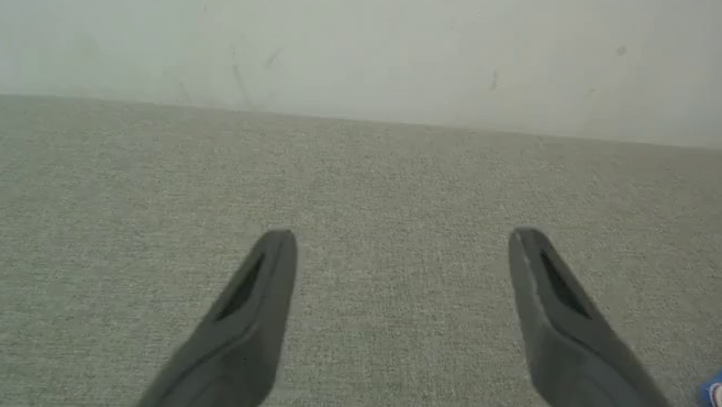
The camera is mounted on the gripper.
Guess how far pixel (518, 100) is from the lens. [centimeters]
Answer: 56.3
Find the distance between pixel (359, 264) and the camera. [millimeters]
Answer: 277
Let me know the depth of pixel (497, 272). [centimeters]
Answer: 27.8
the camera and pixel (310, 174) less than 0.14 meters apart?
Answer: No.
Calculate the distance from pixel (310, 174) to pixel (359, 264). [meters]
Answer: 0.093
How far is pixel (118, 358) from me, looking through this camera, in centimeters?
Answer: 23.0
